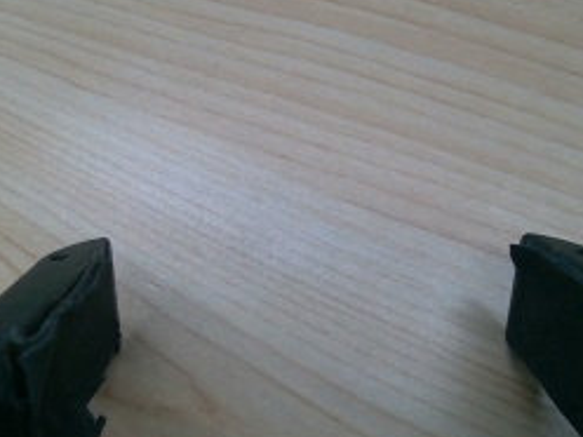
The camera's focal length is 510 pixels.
the spot at pixel (200, 92) depth estimate (centimeters) = 13
the spot at pixel (487, 377) z-depth (centimeters) = 10
the spot at pixel (205, 78) range from camera (centimeters) = 14
the spot at pixel (320, 229) z distance from camera (centimeters) = 12
the spot at pixel (403, 332) camera distance (centimeters) = 11
the spot at pixel (121, 257) / the spot at pixel (403, 332) distance (centimeters) = 6
